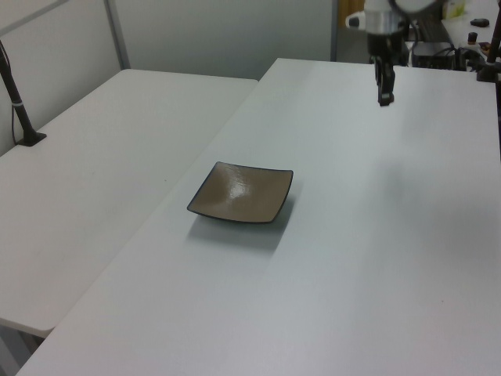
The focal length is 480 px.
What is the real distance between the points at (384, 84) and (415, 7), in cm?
21.6
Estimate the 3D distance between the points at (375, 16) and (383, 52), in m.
0.084
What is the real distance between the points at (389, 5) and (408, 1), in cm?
11.7
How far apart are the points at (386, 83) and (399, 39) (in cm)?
9.7
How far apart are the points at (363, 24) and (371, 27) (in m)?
0.025
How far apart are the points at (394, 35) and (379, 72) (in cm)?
9.0
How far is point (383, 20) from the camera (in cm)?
101.6
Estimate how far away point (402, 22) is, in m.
1.020
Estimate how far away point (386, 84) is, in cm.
108.2
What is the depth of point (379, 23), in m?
1.022
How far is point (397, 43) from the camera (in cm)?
105.5
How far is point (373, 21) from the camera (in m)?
1.028
